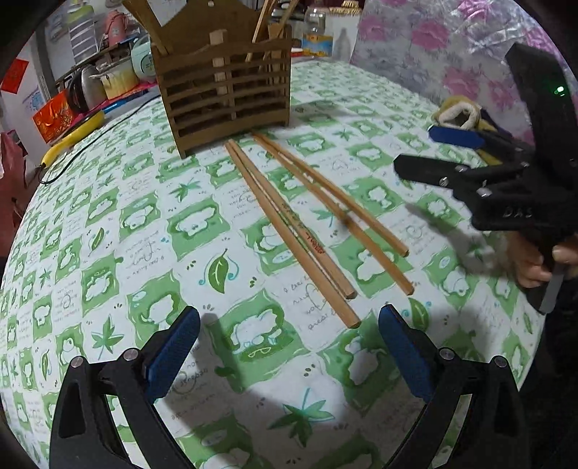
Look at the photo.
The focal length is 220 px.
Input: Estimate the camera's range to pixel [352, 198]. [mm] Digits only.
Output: 172
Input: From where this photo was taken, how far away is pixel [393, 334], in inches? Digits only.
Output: 3.6
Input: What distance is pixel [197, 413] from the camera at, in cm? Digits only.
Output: 8.4
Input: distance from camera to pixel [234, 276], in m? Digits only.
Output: 0.133
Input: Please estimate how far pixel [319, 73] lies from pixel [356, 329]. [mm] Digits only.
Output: 596
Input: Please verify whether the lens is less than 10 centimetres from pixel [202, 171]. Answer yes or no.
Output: No
